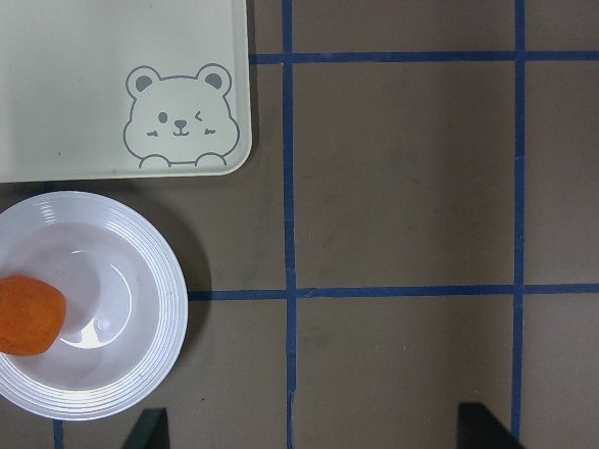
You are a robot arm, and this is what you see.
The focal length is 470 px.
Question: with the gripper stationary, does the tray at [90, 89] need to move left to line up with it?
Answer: No.

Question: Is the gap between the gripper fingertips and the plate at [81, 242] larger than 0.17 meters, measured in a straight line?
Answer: Yes.

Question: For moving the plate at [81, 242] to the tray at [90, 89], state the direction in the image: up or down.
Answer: Up.

